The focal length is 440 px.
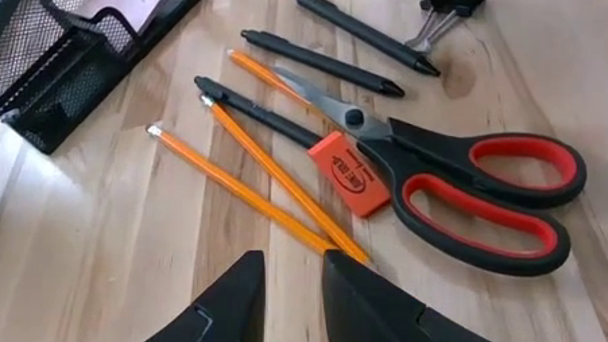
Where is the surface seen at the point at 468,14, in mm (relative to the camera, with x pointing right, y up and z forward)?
(100, 96, 285)

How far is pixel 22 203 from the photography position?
12.40 inches

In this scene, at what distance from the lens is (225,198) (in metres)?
0.257

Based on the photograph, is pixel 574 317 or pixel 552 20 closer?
pixel 574 317

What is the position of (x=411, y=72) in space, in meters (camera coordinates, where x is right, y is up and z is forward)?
(0.063, 0.059, 0.272)

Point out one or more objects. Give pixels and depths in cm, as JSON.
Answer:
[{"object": "orange eraser", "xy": [348, 173], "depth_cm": 22.9}]

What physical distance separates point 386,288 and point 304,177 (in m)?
0.169

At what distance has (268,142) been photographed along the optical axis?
0.274 metres

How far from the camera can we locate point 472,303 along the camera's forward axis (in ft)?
0.610

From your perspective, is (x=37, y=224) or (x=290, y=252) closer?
(x=290, y=252)

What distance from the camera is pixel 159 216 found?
26.5cm

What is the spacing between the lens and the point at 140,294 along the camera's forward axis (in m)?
0.235

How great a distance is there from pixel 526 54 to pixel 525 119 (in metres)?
0.046

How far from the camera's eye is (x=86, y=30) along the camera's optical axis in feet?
1.150

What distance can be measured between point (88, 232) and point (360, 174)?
0.182 metres

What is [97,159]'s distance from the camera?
0.316m

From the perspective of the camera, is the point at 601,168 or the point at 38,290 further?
the point at 38,290

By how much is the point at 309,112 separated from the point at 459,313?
147mm
